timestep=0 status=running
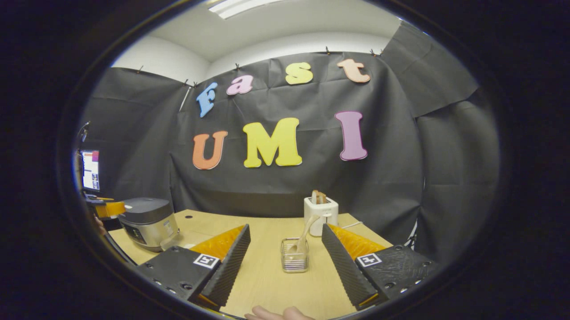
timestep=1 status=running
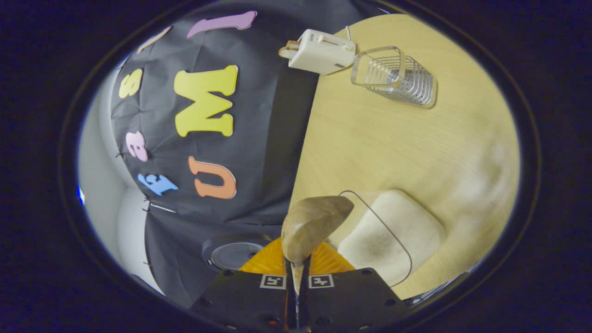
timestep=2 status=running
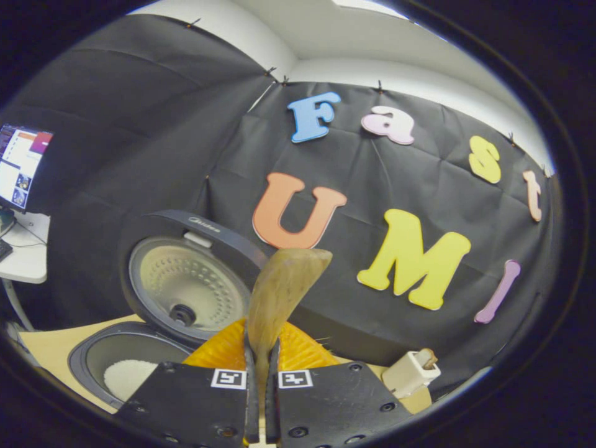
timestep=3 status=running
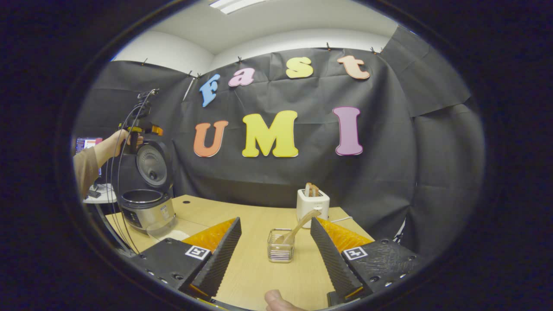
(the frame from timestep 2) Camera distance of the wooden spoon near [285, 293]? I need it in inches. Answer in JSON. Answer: {"value_in": 3.6}
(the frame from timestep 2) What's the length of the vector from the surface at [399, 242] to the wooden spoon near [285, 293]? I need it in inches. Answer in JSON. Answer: {"value_in": 26.4}
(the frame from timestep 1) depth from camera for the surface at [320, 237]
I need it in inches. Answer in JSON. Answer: {"value_in": 3.8}
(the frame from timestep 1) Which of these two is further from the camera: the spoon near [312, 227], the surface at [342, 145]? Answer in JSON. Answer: {"value": "surface at [342, 145]"}
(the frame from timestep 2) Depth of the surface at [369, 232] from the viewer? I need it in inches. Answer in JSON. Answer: {"value_in": 27.5}
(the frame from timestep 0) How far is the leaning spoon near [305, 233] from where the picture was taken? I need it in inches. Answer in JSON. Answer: {"value_in": 14.7}
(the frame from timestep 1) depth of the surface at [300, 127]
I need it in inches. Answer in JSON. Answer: {"value_in": 26.6}
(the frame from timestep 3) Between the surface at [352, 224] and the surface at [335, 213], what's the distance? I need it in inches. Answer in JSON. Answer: {"value_in": 6.2}
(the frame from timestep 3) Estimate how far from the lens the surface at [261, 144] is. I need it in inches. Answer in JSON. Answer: {"value_in": 33.5}
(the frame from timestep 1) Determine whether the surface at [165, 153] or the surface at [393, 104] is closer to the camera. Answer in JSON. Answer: {"value": "surface at [393, 104]"}
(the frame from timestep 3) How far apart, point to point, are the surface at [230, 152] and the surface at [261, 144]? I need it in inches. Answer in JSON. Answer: {"value_in": 9.1}
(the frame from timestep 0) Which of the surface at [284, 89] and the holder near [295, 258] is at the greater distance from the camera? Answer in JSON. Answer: {"value": "surface at [284, 89]"}
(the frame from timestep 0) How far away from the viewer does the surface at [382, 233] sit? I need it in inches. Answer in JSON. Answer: {"value_in": 24.8}
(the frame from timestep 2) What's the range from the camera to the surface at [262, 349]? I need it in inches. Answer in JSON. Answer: {"value_in": 3.4}
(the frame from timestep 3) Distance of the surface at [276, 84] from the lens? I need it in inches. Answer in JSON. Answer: {"value_in": 32.7}
